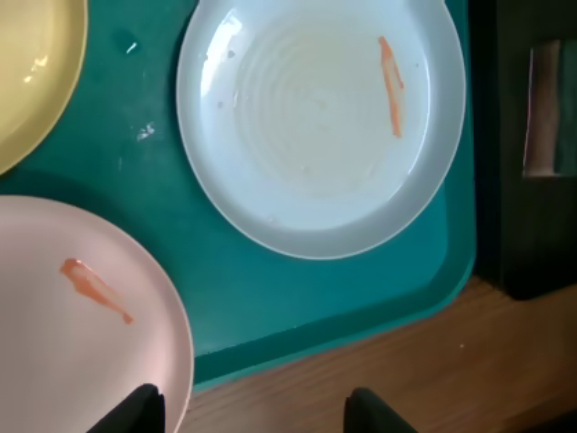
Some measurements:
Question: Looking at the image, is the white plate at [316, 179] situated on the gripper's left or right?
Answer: right

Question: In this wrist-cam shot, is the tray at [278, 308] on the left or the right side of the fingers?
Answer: right

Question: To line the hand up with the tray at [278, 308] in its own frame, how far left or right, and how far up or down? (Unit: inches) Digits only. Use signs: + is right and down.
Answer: [0.6, 3.8]

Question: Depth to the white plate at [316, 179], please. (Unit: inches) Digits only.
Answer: 11.2

